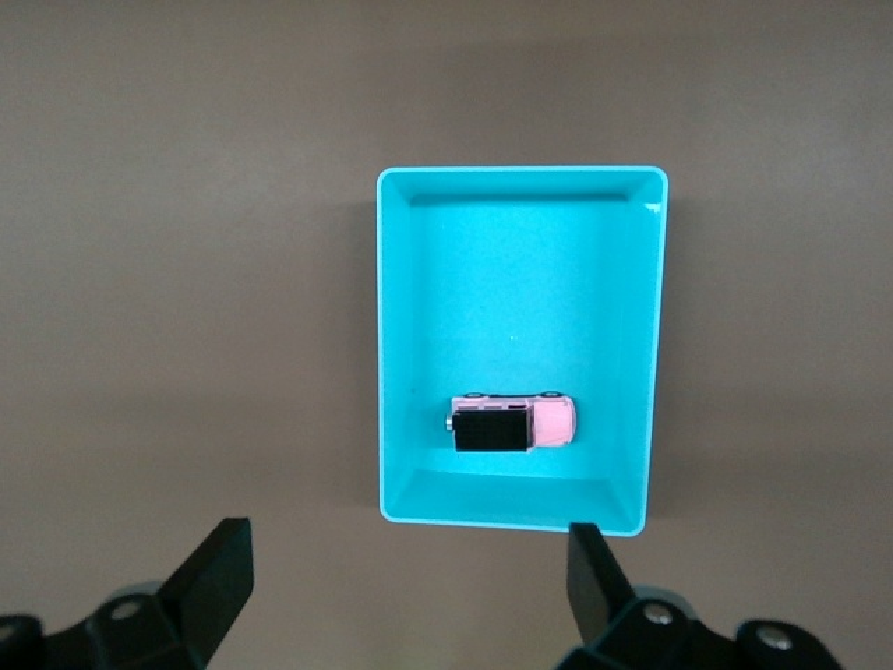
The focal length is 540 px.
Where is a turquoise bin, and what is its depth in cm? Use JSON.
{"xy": [522, 272], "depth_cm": 55.7}
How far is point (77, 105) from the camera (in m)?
0.589
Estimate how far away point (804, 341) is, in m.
0.535
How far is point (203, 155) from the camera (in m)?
0.580
